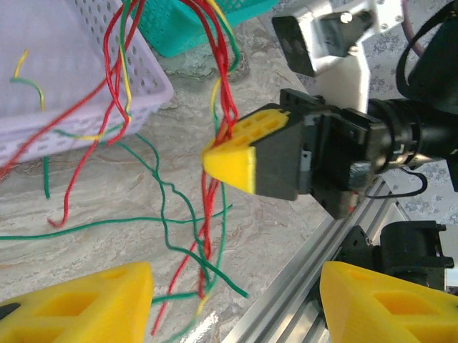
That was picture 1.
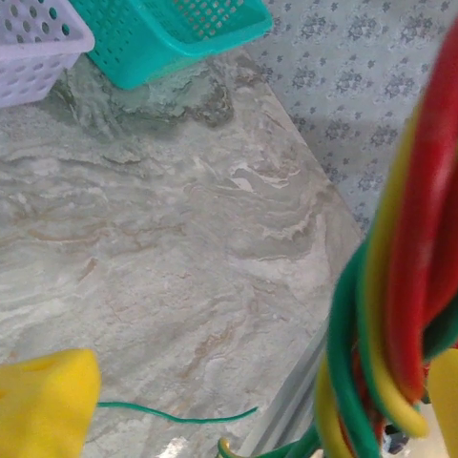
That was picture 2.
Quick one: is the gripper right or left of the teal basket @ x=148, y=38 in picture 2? right
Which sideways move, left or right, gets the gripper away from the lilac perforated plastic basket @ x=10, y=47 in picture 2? right
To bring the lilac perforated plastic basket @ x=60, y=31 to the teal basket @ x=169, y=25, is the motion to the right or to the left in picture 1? right
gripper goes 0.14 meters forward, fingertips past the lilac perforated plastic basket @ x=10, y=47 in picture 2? No.
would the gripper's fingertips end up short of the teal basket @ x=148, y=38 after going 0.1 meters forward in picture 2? Yes.
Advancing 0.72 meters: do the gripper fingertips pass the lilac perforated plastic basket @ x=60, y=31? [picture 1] Yes.
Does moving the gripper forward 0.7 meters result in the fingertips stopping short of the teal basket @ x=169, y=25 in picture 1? No.
